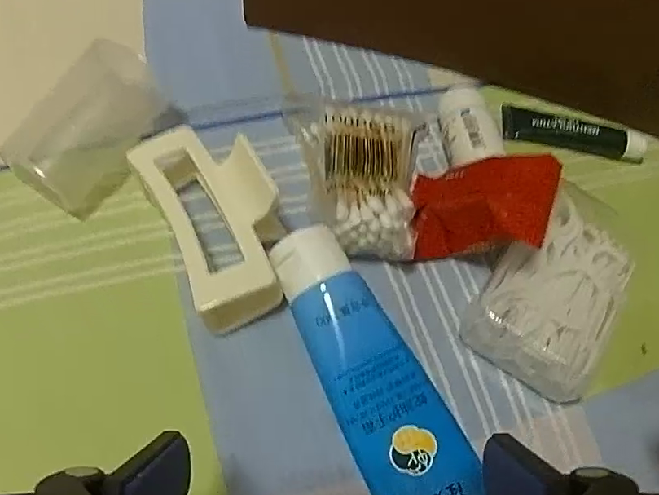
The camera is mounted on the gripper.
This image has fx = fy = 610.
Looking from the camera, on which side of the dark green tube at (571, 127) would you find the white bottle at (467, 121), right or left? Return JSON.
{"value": "left"}
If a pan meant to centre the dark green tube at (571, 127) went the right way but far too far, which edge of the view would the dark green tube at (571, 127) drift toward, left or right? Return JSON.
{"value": "left"}
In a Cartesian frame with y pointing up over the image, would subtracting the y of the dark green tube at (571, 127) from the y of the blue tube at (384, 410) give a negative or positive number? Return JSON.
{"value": "negative"}
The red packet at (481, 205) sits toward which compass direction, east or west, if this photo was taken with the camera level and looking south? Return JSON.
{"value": "west"}
